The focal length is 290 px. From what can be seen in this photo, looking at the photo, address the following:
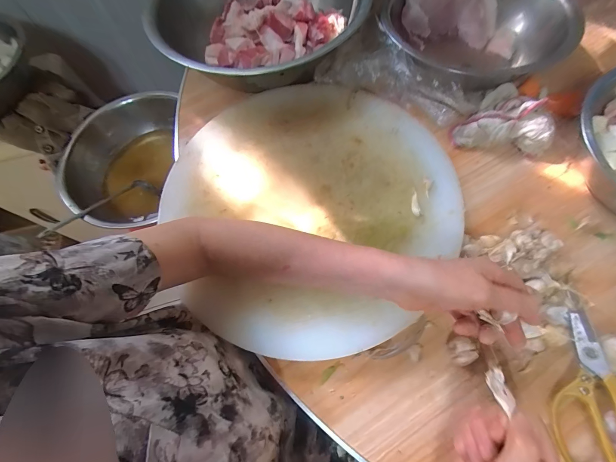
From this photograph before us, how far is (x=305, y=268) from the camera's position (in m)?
0.312

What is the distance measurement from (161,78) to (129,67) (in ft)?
0.321

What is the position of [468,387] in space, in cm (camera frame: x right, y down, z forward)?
(18.7, 18.2, 33.7)

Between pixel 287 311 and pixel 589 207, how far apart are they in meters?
0.441

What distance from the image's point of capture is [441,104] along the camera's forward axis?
0.434m

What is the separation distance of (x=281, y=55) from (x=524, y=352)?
0.534 metres

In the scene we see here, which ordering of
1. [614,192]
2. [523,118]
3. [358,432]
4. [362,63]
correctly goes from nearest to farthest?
[358,432] → [614,192] → [523,118] → [362,63]

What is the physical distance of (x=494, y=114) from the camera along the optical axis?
419 mm

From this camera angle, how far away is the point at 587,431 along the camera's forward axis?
1.036 ft

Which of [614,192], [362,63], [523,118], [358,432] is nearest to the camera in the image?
[358,432]

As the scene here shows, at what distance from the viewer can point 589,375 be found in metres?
0.319

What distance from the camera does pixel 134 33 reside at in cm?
76.3

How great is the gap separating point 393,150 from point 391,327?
0.822 ft

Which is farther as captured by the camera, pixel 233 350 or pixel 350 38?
pixel 350 38

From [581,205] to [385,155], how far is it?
280 mm

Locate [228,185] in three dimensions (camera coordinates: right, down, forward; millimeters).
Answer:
(-117, -66, 425)

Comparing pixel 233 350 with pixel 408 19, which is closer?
pixel 233 350

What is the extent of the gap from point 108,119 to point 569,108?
96.3cm

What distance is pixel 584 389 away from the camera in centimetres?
31.4

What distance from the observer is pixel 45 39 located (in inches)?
27.92

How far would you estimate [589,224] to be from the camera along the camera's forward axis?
397mm

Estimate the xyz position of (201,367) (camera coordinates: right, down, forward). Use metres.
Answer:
(-0.102, 0.130, 0.277)

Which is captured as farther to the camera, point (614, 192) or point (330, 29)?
point (330, 29)
